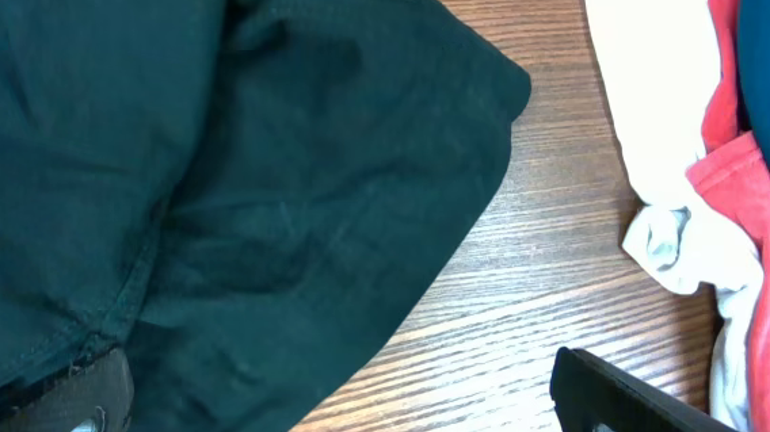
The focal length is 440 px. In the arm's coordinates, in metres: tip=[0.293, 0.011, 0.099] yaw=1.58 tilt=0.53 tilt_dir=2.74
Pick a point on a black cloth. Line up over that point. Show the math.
Black cloth: pixel (193, 167)
Spot straight below the gripper: (298, 294)
Gap right in the picture ≈ -0.046 m
Gap up in the picture ≈ 0.056 m
Picture right, in the arm's axes = (cos(yaw), sin(yaw)) = (cos(1.58), sin(1.58)) = (-0.009, 1.000)
Picture up, in the arm's axes = (-sin(yaw), cos(yaw)) = (-1.000, -0.009)
Move = gap right · picture right + gap up · picture up = -0.046 · (-0.009, 1.000) + 0.056 · (-1.000, -0.009) = (-0.056, -0.047) m
New position = tip + move = (0.293, 0.011) + (-0.056, -0.047) = (0.237, -0.036) m
Distance to move = √((-0.056)² + (-0.047)²) = 0.073 m
Lined up to begin with (within 0.02 m)? 0.073 ≥ 0.02, so no
